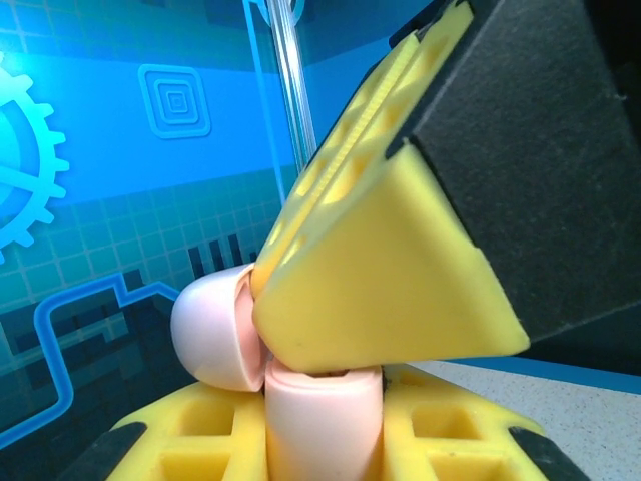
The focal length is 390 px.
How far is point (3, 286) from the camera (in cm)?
45.8
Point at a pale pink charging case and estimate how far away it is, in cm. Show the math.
Pixel: (218, 346)
Endpoints: (208, 274), (227, 389)
Size in pixels = sqrt((227 - 208)**2 + (389 - 274)**2) = 117 px
Physical size ~ 2.2 cm
Depth = focal length * physical size / size in pixels = 390 * 2.2 / 117 = 7.3 cm
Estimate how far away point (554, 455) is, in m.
0.06
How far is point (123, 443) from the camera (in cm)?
6.0
